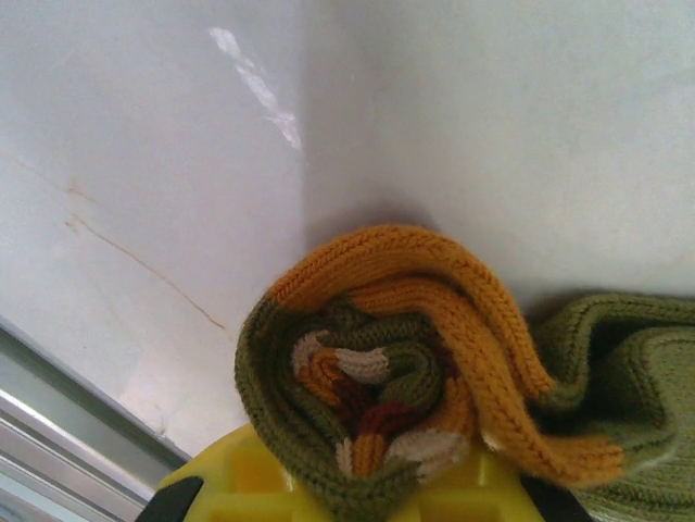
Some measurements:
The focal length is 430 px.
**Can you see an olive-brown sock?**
yes

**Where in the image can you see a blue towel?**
I can't find the blue towel in this picture.

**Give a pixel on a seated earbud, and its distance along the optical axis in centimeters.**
I don't see any seated earbud in this image.

